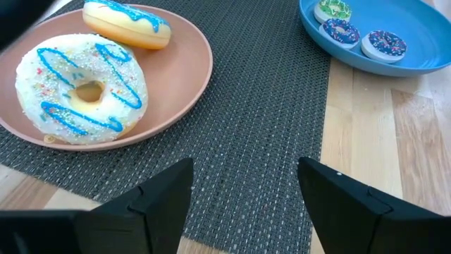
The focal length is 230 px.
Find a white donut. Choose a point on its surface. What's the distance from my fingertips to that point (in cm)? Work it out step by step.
Where the fingertips would meet: at (248, 169), depth ≈ 11.0 cm
White donut: at (77, 89), depth ≈ 15.8 cm
Ahead = object depth - fingertip depth = 15.8 - 11.0 = 4.8 cm
Right of the fingertips ≈ -11.4 cm
Down from the fingertips ≈ -4.7 cm
Total distance = √(ahead² + right² + down²) = √(4.8² + (-11.4)² + (-4.7)²) = 13.2 cm
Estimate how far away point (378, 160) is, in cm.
19.6
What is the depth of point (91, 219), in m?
0.039
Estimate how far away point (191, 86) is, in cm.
21.7
